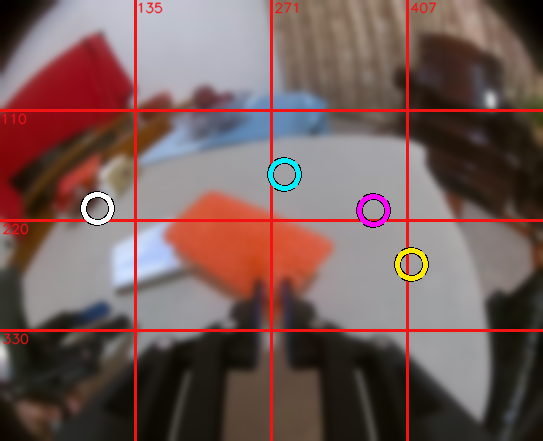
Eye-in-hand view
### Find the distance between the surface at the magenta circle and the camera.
219 mm

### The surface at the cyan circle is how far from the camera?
307 mm

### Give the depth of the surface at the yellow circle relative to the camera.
162 mm

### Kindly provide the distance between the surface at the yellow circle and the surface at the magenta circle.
80 mm

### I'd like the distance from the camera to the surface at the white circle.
436 mm

